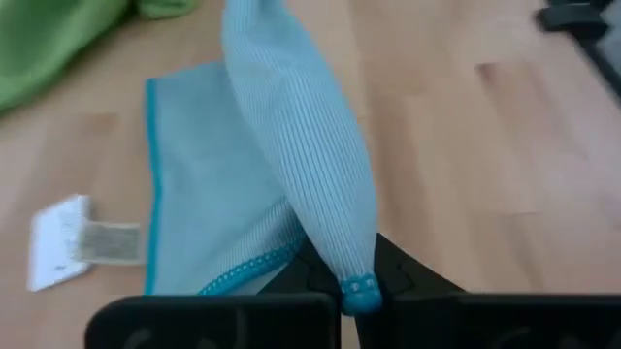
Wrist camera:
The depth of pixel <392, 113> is 230 mm.
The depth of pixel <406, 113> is 230 mm.
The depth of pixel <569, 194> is 195 mm.
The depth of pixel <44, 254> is 180 mm.
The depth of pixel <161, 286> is 167 mm.
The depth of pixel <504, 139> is 218 mm.
